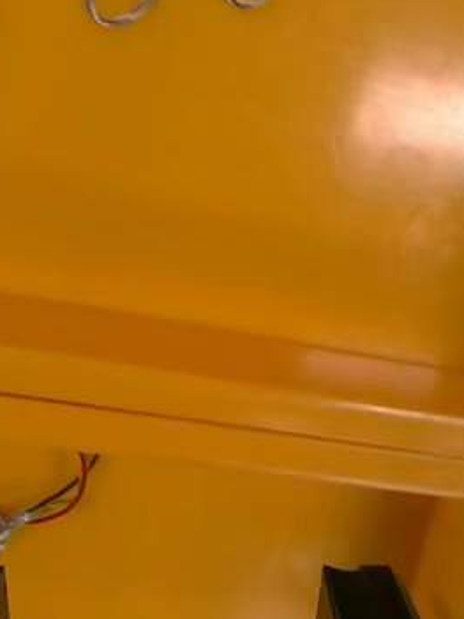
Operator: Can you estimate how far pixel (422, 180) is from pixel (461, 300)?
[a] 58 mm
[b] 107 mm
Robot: a
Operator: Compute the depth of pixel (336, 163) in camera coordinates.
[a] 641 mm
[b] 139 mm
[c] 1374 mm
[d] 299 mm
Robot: d
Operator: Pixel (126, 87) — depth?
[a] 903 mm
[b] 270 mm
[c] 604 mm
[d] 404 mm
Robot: b
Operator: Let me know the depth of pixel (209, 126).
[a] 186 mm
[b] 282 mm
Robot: b
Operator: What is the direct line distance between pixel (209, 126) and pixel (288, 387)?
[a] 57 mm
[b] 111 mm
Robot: b
